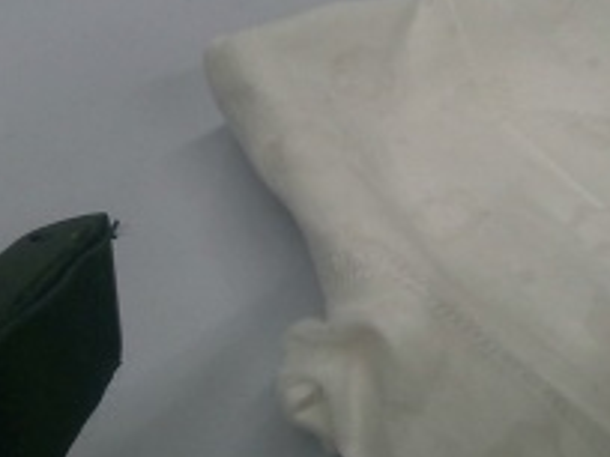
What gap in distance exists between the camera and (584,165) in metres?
0.15

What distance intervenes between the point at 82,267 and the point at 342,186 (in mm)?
57

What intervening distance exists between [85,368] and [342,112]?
7.9cm

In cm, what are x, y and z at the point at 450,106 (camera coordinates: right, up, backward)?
(3.6, 3.0, -15.7)

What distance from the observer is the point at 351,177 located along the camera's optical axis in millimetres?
129

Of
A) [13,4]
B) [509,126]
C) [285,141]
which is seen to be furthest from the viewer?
[13,4]

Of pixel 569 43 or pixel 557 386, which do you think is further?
pixel 569 43

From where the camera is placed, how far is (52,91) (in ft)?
0.54

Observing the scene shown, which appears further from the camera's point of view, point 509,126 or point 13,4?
point 13,4

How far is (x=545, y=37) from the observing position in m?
0.17

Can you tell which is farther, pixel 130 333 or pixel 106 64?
pixel 106 64

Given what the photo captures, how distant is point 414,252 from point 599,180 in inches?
2.31

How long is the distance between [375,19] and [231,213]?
0.06m

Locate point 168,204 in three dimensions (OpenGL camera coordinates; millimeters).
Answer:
(-31, 6, -149)

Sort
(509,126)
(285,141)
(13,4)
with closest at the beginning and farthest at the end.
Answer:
(285,141), (509,126), (13,4)

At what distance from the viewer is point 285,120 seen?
0.13m

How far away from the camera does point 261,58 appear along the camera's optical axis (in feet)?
0.45

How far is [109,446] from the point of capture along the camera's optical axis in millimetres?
122

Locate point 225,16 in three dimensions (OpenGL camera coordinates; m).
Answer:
(-0.022, 0.060, -0.182)

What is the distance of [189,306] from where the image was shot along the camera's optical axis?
13.8 centimetres

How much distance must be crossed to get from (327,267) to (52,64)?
0.320 ft

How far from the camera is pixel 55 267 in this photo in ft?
0.26

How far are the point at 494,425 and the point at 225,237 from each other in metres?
0.07
